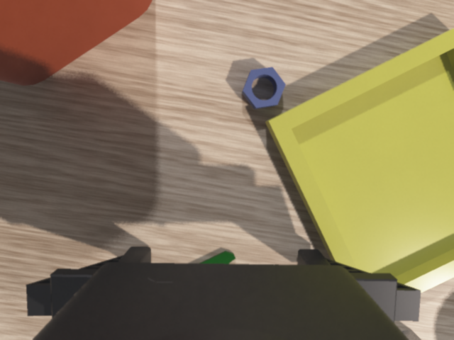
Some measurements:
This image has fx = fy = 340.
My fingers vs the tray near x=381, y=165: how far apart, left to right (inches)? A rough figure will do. 3 in right
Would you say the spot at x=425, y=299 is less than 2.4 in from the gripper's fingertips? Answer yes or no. No
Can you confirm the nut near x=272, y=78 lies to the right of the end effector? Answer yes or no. Yes
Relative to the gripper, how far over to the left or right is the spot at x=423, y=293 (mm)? 97 mm right
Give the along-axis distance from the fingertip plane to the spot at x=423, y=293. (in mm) 5 mm
